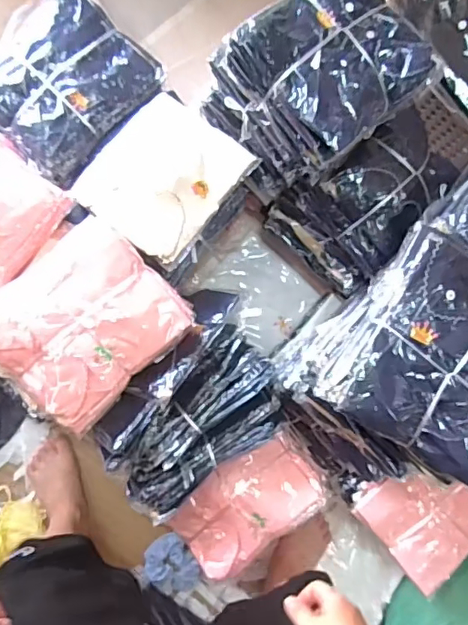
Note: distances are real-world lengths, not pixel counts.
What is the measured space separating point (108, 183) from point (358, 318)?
517mm

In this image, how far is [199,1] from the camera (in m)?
1.214

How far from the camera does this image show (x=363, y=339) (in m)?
0.686

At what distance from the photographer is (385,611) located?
1.142 metres

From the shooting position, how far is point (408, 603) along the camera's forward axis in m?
1.084

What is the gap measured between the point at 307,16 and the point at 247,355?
1.792ft

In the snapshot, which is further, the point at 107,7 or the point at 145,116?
the point at 107,7

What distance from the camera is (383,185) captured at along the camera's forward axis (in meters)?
0.924

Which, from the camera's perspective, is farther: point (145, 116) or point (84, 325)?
point (145, 116)

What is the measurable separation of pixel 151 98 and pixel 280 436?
691mm

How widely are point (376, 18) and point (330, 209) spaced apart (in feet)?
0.988

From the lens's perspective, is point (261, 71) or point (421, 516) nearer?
point (261, 71)

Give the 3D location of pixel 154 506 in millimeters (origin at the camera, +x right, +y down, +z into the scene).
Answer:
(-140, 346, 949)

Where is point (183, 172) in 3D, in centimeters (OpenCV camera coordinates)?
(-8.9, -24.7, 94.8)

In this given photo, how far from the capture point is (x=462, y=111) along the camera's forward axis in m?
0.987

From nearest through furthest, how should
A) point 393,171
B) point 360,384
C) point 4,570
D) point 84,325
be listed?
point 360,384
point 4,570
point 84,325
point 393,171

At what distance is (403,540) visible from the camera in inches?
38.89

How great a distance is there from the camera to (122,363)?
2.847 feet

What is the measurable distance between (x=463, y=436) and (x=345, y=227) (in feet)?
1.415

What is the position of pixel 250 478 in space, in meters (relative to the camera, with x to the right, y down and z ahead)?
(0.032, 0.313, 1.004)

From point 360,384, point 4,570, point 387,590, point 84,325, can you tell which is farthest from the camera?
point 387,590

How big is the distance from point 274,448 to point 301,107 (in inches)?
24.30

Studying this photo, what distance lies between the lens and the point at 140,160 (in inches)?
38.39
